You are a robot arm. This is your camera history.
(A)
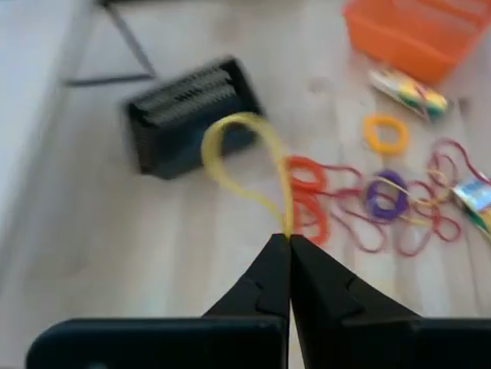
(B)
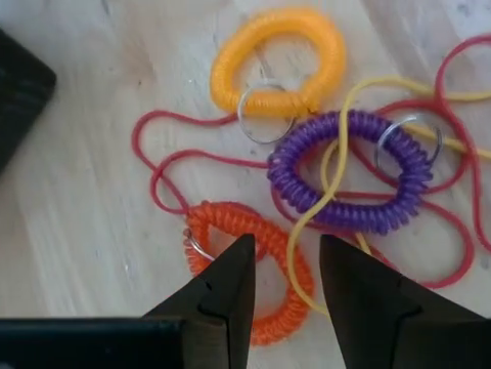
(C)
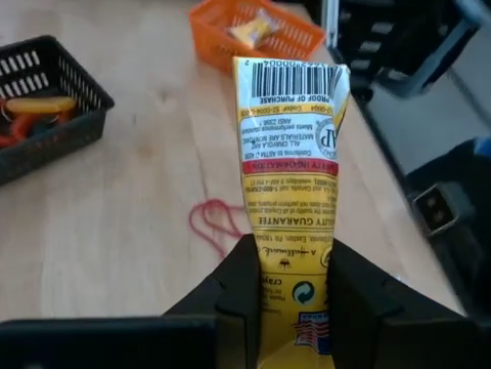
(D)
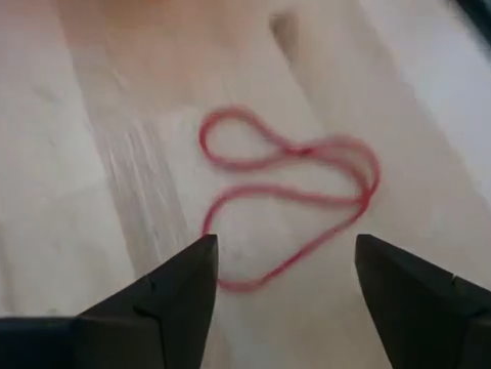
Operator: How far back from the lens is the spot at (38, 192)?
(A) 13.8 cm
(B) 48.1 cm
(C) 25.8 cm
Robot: A
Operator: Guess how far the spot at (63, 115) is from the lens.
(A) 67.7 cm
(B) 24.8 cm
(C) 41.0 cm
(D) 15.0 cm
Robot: D
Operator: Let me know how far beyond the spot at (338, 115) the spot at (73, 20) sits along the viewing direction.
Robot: 2.3 cm
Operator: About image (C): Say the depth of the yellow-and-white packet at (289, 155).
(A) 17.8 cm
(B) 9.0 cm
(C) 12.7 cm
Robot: B
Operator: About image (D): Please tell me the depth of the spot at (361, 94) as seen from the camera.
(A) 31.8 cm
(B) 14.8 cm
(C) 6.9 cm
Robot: B
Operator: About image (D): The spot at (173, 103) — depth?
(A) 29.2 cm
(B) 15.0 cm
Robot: B
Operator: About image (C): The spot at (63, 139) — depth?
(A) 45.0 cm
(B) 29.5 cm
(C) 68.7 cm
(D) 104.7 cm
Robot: B
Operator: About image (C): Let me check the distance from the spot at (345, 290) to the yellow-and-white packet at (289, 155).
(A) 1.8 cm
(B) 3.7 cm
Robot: B
